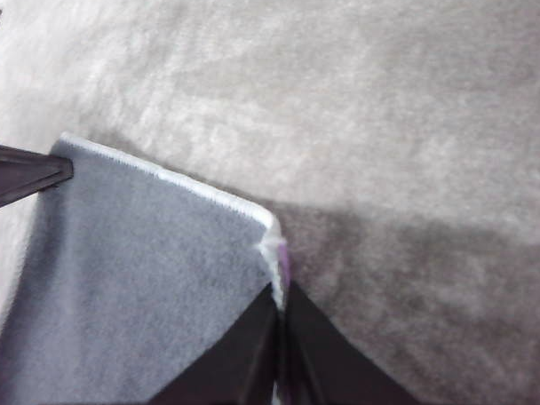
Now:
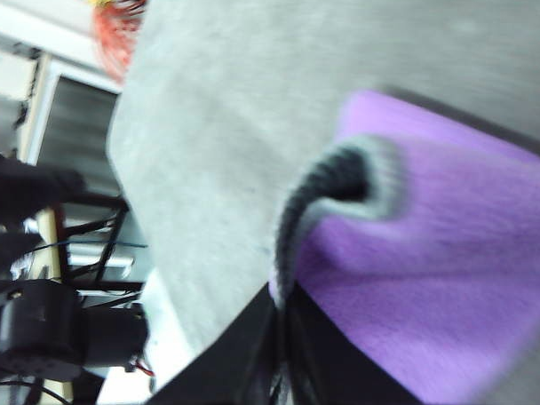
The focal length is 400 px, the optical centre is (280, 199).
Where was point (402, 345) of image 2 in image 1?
out of view
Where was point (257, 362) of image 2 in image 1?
on the gripper
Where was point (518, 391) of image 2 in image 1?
out of view
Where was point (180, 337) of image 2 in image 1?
out of view
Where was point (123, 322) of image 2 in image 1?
out of view
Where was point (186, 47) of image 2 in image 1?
out of view
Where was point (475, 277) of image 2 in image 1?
out of view
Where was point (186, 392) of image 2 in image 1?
on the gripper
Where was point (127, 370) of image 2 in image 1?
out of view
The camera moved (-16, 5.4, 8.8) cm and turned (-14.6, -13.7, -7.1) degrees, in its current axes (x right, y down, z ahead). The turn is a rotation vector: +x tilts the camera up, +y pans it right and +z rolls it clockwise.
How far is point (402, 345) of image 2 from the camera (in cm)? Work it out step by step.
In image 1: out of view, so can't triangulate
Depth ≈ 16.9 cm
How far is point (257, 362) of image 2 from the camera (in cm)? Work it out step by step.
In image 1: it moves with the camera, so can't triangulate
Depth ≈ 8.0 cm
